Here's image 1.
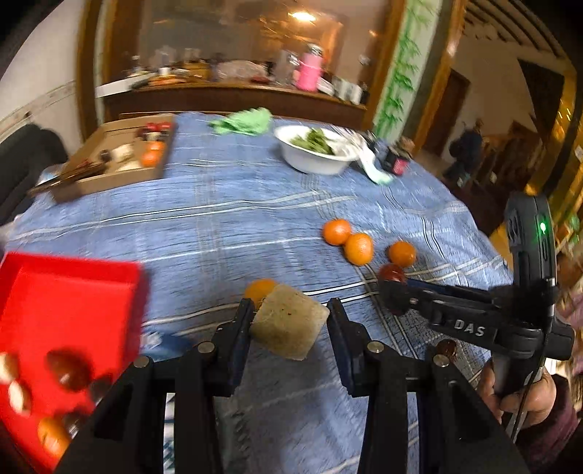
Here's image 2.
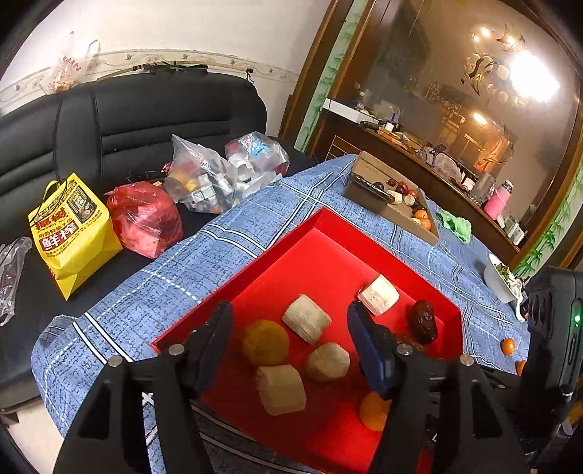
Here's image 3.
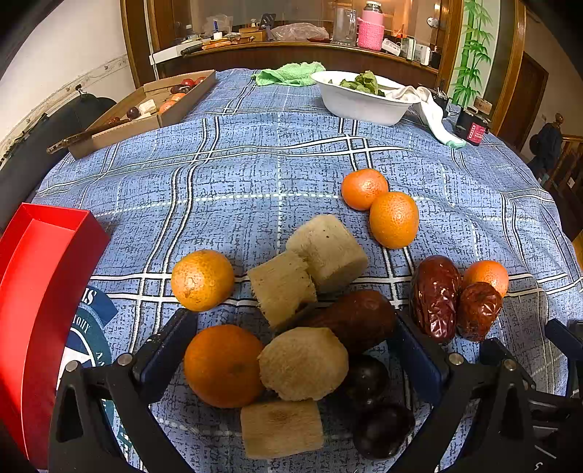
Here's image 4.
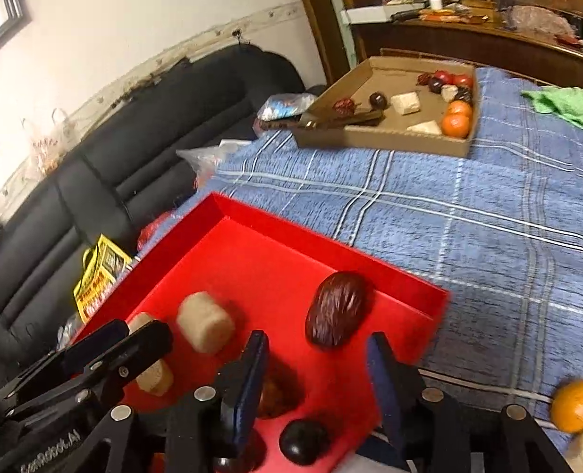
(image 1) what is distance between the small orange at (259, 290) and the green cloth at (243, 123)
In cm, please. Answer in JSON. {"result_cm": 43.8}
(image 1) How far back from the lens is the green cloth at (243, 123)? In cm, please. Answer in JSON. {"result_cm": 45.6}
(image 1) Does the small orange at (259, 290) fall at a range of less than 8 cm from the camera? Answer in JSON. {"result": false}
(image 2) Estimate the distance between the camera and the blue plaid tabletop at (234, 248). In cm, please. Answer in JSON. {"result_cm": 21.0}
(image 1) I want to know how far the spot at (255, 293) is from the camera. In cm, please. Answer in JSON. {"result_cm": 16.8}
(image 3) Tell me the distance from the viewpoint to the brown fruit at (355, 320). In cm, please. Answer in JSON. {"result_cm": 8.6}
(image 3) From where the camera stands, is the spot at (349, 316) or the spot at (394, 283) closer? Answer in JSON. {"result": "spot at (349, 316)"}
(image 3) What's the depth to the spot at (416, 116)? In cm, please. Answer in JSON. {"result_cm": 28.8}
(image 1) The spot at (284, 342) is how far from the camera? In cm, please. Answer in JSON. {"result_cm": 9.9}
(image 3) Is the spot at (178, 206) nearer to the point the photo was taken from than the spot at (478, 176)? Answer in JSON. {"result": true}
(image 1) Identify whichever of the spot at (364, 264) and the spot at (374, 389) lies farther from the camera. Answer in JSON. {"result": "spot at (364, 264)"}
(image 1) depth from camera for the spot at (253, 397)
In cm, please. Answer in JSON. {"result_cm": 13.2}
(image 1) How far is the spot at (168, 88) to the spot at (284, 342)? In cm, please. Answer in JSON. {"result_cm": 94.2}
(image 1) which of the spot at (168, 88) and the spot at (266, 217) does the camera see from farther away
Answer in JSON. {"result": "spot at (168, 88)"}
